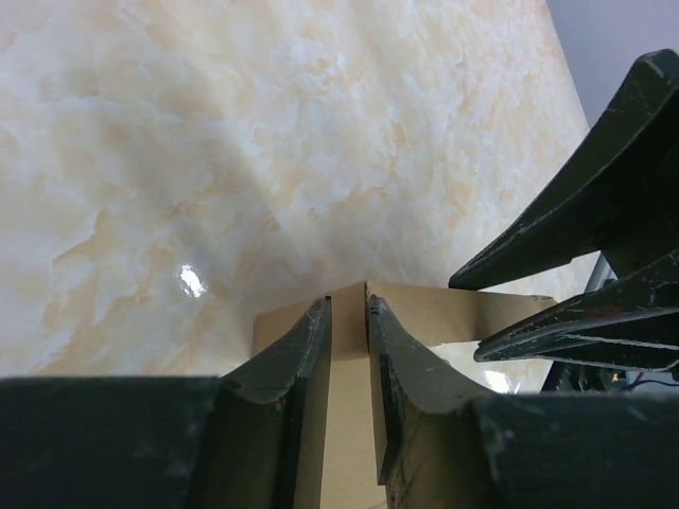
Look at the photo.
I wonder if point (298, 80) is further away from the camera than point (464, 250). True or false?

False.

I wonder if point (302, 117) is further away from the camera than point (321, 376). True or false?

True.

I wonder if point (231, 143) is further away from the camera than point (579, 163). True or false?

True.

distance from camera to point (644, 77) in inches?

5.6

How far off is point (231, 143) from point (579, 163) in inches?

6.3

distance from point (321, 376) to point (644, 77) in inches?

5.8

